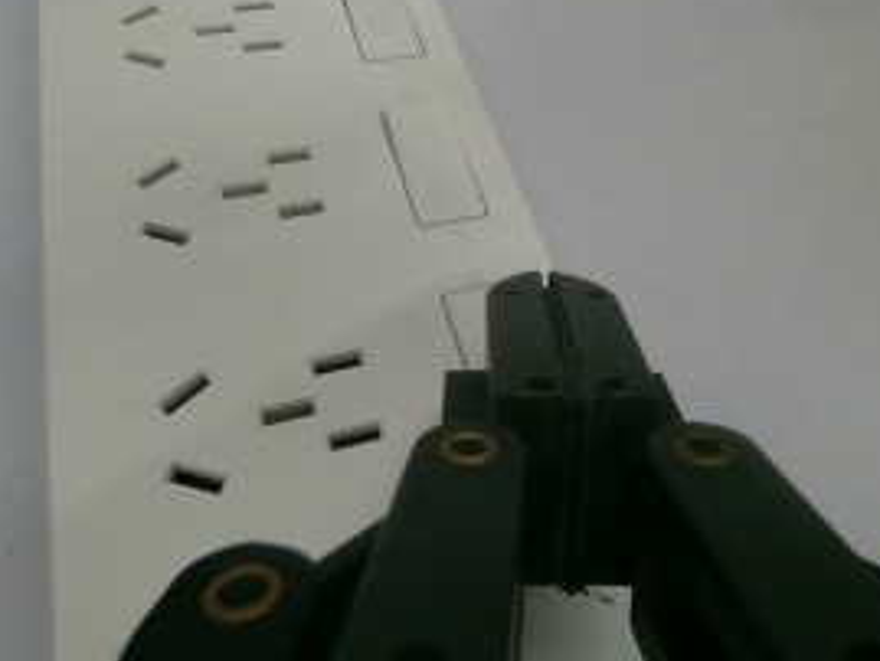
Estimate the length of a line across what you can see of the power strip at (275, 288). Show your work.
Physical span: about 7.2 cm
Opposite edges: (46, 294), (487, 284)
Apparent span = sqrt((487 - 46)^2 + (294 - 284)^2) = 441 px
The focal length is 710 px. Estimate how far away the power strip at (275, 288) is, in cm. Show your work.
Depth = focal length * physical span / apparent span = 710 * 7.2 / 441 = 11.6 cm
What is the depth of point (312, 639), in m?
0.06
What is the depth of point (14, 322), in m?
0.14
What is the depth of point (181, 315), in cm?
11.4
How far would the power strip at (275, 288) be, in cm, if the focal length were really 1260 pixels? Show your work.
Depth = focal length * physical span / apparent span = 1260 * 7.2 / 441 = 20.6 cm
